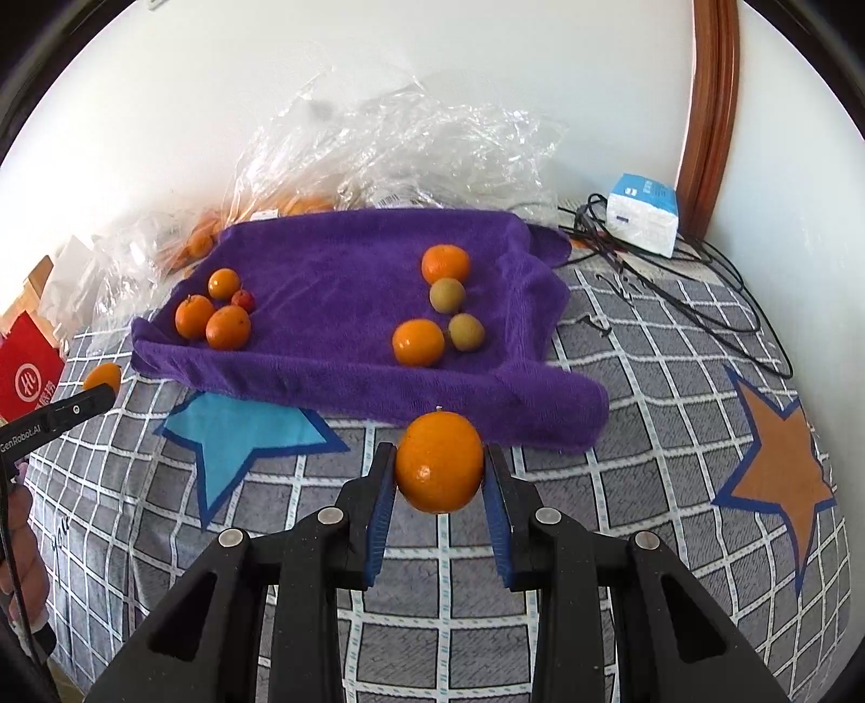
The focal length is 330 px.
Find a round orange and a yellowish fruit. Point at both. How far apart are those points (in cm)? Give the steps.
Round orange: pixel (439, 452), depth ≈ 10.5 cm
Yellowish fruit: pixel (466, 333), depth ≈ 21.5 cm
Gap across the image ≈ 5.3 cm
Depth gap = 21.5 - 10.5 = 11.0 cm
Straight-line distance = √(gap across the image² + depth gap²) = √(5.3² + 11.0²) = 12.2 cm
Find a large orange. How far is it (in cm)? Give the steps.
Location: (443, 259)
Opposite edges: (421, 265), (470, 261)
Apparent size = √((470 - 421)² + (265 - 261)²) = 49 px
True size ≈ 3.9 cm
Distance from the camera = focal length · true size / apparent size = 330 · 3.9 / 49 = 26.3 cm
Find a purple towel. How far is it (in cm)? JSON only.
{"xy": [334, 282], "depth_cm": 28.6}
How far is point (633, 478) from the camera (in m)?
0.158
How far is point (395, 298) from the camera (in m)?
0.266
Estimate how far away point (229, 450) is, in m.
0.190
